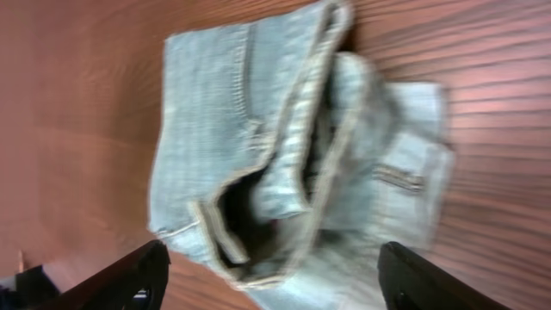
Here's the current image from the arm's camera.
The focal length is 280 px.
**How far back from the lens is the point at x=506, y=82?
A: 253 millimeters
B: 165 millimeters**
B

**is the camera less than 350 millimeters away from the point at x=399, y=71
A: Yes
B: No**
A

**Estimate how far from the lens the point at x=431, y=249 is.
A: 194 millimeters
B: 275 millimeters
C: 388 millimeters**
A

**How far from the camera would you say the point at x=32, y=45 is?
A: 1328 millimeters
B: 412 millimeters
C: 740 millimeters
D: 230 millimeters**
C

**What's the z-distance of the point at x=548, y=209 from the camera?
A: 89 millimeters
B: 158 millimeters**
B

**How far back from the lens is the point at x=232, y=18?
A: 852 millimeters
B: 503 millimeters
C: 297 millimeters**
C

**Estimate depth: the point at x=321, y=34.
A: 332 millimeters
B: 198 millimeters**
B

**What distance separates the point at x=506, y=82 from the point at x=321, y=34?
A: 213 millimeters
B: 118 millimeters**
B

